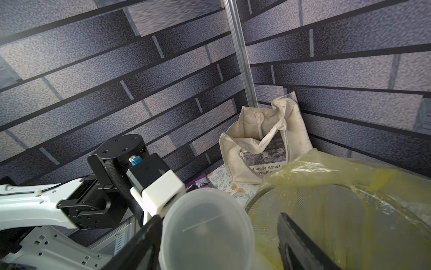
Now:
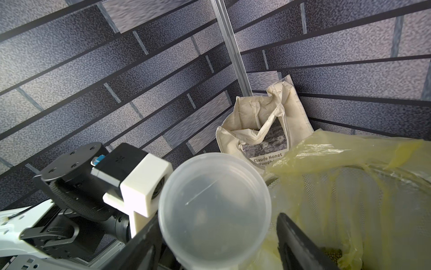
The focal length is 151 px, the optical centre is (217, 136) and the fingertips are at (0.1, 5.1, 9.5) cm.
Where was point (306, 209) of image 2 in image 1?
[297, 219]
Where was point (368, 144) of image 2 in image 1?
[353, 167]
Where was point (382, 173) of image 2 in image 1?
[366, 194]
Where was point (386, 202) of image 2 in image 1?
[367, 220]
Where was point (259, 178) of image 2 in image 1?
[256, 186]
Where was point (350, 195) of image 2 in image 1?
[338, 211]
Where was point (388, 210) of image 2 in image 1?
[369, 227]
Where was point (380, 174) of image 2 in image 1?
[364, 195]
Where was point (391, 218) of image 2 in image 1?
[371, 235]
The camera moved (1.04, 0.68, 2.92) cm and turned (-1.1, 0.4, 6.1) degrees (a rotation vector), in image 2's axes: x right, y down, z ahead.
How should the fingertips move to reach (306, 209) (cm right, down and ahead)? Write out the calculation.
Same point in image 1: (297, 219)
Lens distortion: small
With the camera's turn undone = (297, 219) rotated by (1.1, -0.4, -6.1) degrees = (303, 206)
Disparity in x = 303 - 306 = -3 px, too small to triangulate
Estimated depth ≈ 26.9 cm
Right of the camera ≈ 15.8 cm
Down from the camera ≈ 12.1 cm
Offset = (right, down, depth) - fingertips = (15.8, 12.1, 26.9) - (0.1, 5.1, 9.5) = (15.7, 7.0, 17.4) cm
Between the fingers? no
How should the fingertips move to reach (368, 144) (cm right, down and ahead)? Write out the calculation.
Same point in image 1: (353, 167)
Lens distortion: small
With the camera's turn undone = (353, 167) rotated by (1.1, -0.4, -6.1) degrees = (353, 149)
Disparity in x = 353 - 368 = -15 px
Pixels from centre = 353 - 217 = 136 px
Depth = (focal length * move right - pixels from centre * move ahead) / disparity = (151 * 1.04 - 136 * 2.92) / (-15) = (157.04 - 397.12) / (-15) = -240.08 / (-15) = 16.0 cm
Right of the camera = (x - centre x) * depth / focal length = (368 - 217) * 16.0 / 151 = 16.0 cm
Down from the camera = (y - centre y) * depth / focal length = (144 - 136) * 16.0 / 151 = 0.8 cm
Offset = (right, down, depth) - fingertips = (16.0, 0.8, 16.0) - (0.1, 5.1, 9.5) = (15.9, -4.3, 6.5) cm
Between the fingers? no
